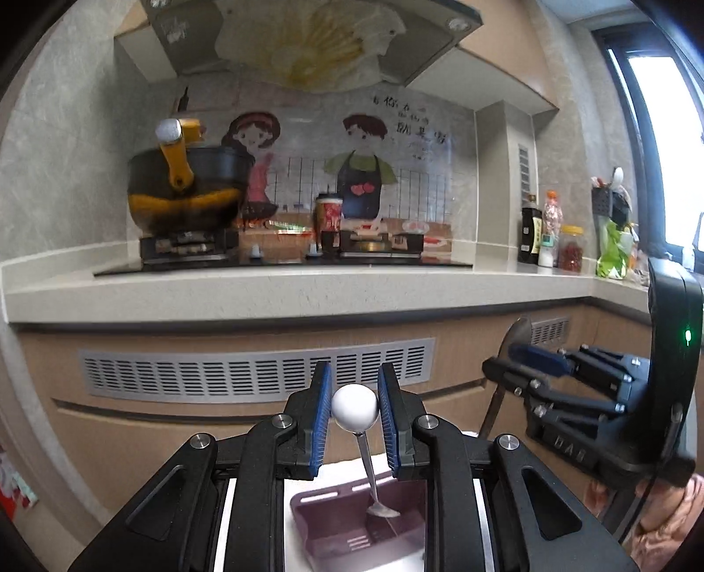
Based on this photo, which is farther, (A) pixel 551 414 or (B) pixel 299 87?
(B) pixel 299 87

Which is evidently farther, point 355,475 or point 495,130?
point 495,130

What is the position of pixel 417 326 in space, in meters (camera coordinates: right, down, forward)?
(0.099, 0.044, 0.403)

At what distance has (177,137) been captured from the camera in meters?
0.222

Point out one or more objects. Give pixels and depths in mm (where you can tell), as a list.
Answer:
- purple caddy (339, 524): 258 mm
- small spoon (371, 475)

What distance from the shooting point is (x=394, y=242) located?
0.637 meters

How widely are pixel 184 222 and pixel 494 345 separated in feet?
2.115

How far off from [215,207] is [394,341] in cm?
41.0

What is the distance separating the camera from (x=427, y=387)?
0.438 m

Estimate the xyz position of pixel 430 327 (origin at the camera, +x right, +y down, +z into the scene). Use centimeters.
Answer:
(12.1, 4.7, 41.1)

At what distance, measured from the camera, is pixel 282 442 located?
0.071 m

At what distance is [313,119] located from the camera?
785 mm

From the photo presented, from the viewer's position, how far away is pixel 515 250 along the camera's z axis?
0.910m

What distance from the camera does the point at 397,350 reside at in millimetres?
401

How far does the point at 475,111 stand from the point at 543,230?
0.630 meters

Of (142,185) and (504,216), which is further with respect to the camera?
(504,216)

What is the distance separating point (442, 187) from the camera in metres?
0.980

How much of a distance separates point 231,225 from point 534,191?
3.691 feet
